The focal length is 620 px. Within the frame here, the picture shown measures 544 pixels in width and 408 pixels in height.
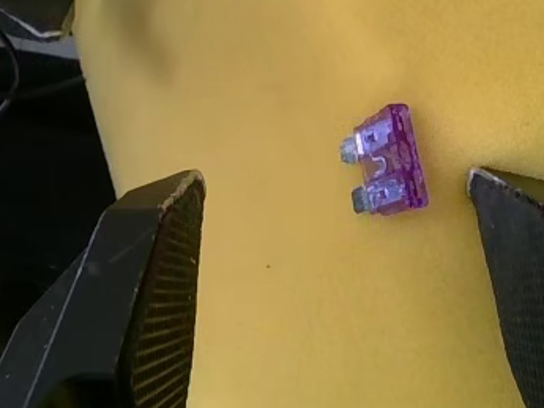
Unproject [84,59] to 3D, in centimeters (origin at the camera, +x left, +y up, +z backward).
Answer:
(8.4, 6.5, -27.4)

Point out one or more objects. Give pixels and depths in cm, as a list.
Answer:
- purplish fuse (393, 158): 10.9 cm

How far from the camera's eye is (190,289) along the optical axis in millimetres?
98

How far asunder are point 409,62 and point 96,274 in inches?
2.68

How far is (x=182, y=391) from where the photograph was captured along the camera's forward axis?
0.085 meters

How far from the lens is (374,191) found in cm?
11.3

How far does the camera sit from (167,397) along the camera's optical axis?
3.01 inches

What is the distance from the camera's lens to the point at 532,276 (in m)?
0.083

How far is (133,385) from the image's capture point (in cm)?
6.4

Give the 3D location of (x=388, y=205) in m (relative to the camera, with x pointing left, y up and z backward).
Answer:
(-0.021, 0.000, -0.110)

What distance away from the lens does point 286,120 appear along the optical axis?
0.465 feet

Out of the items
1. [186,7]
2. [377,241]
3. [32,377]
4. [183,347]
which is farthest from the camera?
[186,7]

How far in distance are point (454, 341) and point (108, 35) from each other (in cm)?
19.3

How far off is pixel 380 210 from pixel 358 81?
2.7 cm

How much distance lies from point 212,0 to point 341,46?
6.0cm

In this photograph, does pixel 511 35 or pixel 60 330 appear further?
pixel 511 35

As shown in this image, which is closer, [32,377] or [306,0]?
[32,377]

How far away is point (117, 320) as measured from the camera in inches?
2.54
